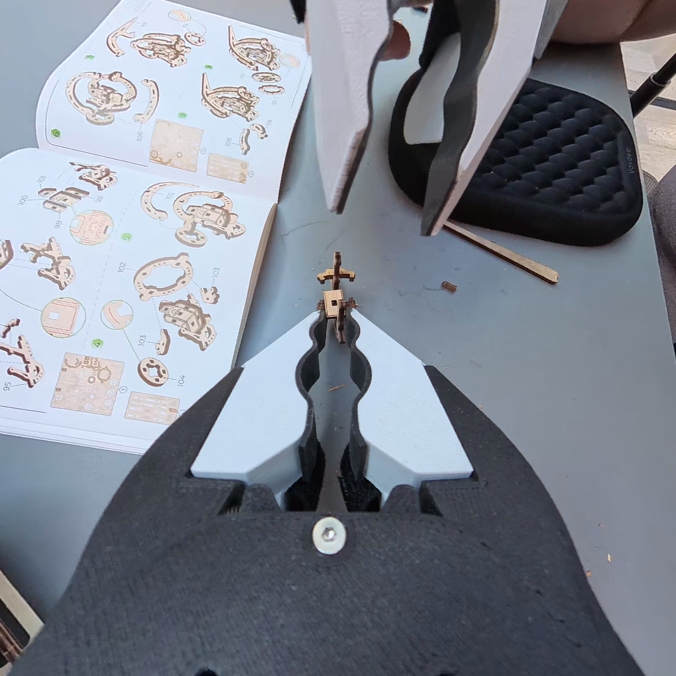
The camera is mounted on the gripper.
For point 638,65 versus point 262,347, the deeper object is point 638,65.
Between the worktop at 512,365 and point 333,523, the one closer to the camera is point 333,523.
In camera coordinates, point 6,391 has a depth of 0.13 metres.
Seen from the camera, point 362,214 lies at a depth of 0.19 metres.
Between the worktop at 512,365 and point 362,214, the distance is 0.13 metres.
From the viewpoint of this photo, point 6,174 is 0.15 metres away.
